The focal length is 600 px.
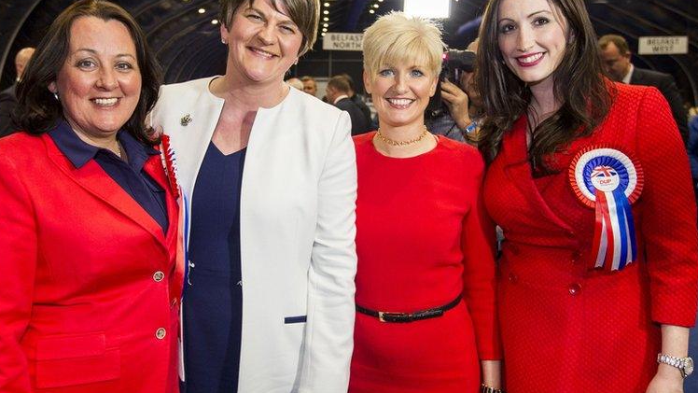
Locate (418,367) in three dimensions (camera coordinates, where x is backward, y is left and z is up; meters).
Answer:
(-1.63, -0.19, -0.46)

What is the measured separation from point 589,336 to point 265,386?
789mm

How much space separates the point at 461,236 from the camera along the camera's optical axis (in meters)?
1.68

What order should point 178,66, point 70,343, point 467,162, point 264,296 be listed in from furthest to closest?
point 178,66, point 467,162, point 264,296, point 70,343

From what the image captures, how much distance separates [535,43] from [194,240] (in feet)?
3.18

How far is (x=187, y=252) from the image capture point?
57.0 inches

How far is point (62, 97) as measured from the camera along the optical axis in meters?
1.30

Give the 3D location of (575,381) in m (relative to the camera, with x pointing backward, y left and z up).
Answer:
(-1.44, -0.54, -0.44)

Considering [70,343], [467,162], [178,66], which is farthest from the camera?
[178,66]

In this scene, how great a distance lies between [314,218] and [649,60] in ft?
87.4

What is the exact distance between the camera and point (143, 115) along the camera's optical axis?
1.50 meters

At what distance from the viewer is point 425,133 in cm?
178

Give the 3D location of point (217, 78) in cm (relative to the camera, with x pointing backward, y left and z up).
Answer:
(-168, 37, 33)

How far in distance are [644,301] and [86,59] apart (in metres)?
1.39

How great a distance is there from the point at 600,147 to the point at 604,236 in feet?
0.71

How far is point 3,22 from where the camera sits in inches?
486

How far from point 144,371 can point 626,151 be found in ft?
3.92

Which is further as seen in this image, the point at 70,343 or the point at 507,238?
the point at 507,238

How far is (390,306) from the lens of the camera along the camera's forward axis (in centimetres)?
163

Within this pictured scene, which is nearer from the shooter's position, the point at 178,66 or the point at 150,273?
the point at 150,273

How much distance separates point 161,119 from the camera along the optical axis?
1588 mm

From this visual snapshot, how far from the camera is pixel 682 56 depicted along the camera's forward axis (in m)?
22.2
